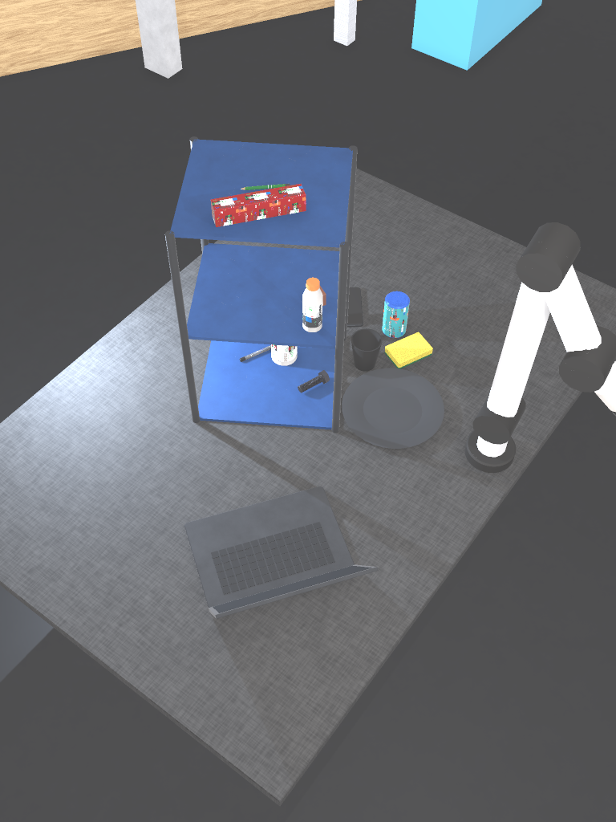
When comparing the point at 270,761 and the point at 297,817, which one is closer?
the point at 270,761

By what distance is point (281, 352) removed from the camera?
248.6cm

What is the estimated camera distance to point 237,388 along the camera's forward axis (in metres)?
2.478

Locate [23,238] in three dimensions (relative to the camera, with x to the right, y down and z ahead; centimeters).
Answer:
(-117.3, -71.0, 391.3)

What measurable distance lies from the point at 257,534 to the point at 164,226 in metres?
2.107

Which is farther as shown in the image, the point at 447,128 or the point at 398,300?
the point at 447,128

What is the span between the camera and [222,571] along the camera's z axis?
84.47 inches

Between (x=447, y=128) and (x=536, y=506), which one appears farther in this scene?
(x=447, y=128)

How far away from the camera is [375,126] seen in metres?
4.398

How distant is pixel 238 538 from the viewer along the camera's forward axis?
2.198 m

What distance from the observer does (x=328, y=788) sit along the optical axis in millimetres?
2574

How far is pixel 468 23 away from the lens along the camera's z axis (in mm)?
4505

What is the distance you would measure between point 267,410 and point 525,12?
11.393 feet

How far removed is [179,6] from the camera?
4.713 metres

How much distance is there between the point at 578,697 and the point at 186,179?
182.2 centimetres

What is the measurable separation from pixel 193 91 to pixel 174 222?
2860mm

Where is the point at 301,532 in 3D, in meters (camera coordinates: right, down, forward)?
(-0.016, 0.283, 2.208)
